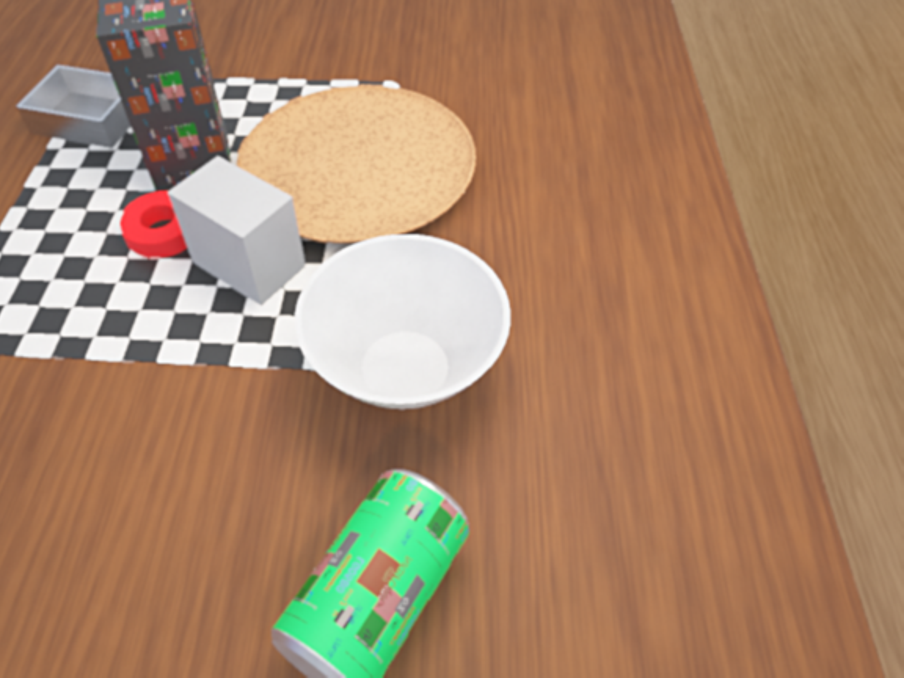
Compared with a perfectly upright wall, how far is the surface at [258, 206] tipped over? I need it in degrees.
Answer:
90
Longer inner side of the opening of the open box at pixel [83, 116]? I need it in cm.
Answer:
9
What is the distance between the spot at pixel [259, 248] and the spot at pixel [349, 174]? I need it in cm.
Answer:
17
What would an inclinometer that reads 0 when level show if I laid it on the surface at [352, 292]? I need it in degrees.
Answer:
61
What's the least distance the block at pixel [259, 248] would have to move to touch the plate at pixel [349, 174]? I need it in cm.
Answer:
1
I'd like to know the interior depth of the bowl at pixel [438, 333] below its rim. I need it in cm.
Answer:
7
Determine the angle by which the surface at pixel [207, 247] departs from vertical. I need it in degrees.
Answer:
0
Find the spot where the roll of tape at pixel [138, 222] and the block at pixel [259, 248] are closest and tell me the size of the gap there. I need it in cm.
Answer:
2
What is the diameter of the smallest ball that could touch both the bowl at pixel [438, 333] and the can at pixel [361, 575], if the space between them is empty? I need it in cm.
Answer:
4
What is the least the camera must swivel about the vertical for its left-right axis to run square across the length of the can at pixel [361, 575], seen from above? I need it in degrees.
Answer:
29
